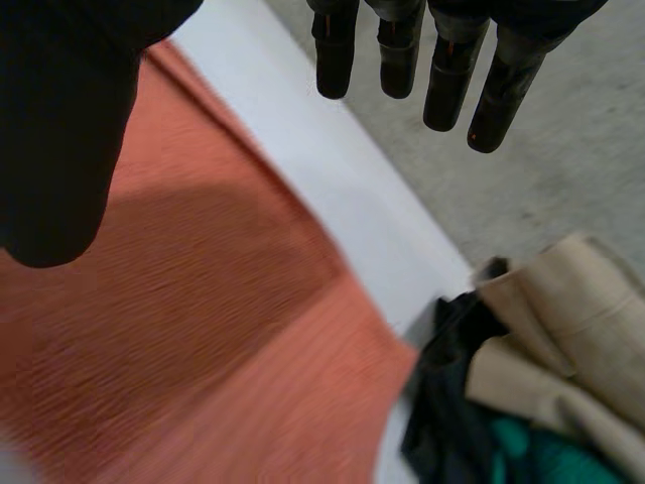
What's the depth to the towel @ x=203, y=334? In inches, please. Leave out the unit.
Answer: 6.9
Find the difference in distance from the camera, pixel x=363, y=299 versus pixel x=281, y=260. In inches, please. Leave out the unit.
Answer: 1.8
From this vantage point, how far off is pixel x=234, y=249? In inches, please. Leave out the unit.
Answer: 8.7
Checking: how far is pixel x=635, y=315 from my camera right now? In inches, please. Leave out the unit.
Answer: 6.9
Find the depth of pixel x=590, y=373. In inches, please. Leave out the unit.
Answer: 7.2
